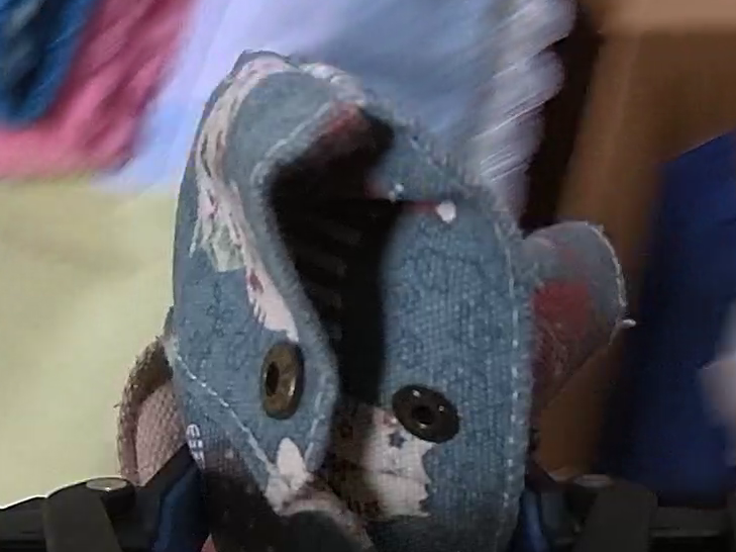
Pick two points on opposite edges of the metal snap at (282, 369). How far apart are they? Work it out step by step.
True span ≈ 1.0 cm
Endpoints: (282, 341), (282, 419)
Span in pixels = 419 - 341 = 78 px
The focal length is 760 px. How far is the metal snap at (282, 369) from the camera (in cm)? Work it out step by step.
Depth = focal length · true span / span in pixels = 760 · 1.0 / 78 = 9.7 cm
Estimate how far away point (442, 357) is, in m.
0.095
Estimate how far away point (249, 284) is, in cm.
9.7
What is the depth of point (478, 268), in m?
0.092
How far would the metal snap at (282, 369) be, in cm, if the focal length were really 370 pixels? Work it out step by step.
Depth = focal length · true span / span in pixels = 370 · 1.0 / 78 = 4.7 cm
